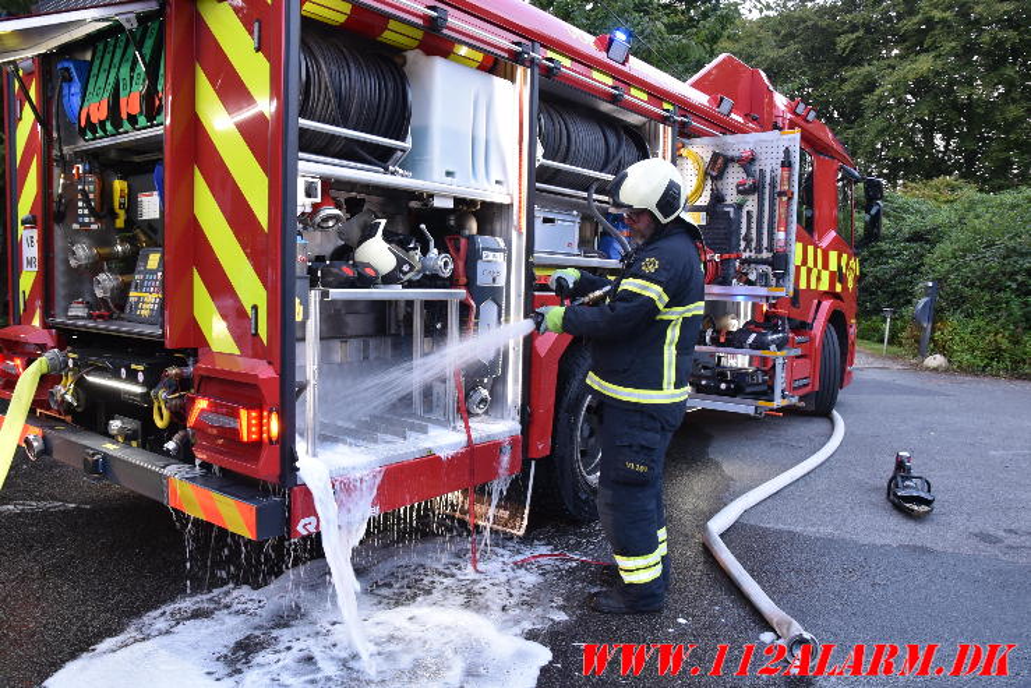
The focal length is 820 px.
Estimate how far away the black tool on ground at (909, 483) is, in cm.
482.0
